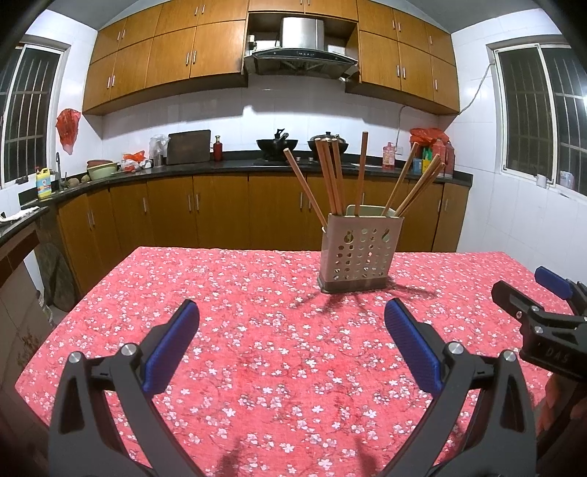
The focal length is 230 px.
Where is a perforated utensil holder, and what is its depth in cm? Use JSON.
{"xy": [359, 246], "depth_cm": 35.9}
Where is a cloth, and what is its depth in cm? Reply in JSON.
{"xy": [290, 376], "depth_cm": 22.6}
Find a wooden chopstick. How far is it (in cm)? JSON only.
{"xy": [300, 179], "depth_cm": 29.7}
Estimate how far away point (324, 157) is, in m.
0.268
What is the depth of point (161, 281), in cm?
38.1
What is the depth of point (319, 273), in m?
0.421
